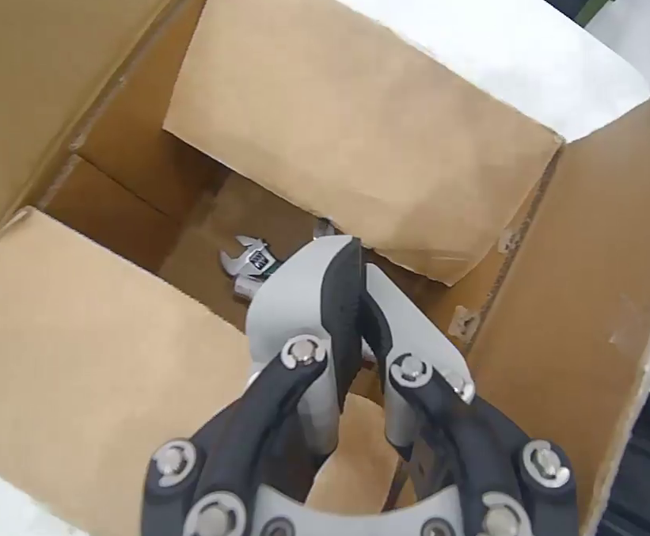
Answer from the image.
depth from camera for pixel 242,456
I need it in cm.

7.3

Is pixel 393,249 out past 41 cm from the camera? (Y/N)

N

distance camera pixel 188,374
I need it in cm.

18.9

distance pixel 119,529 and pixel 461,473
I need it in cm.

18.2

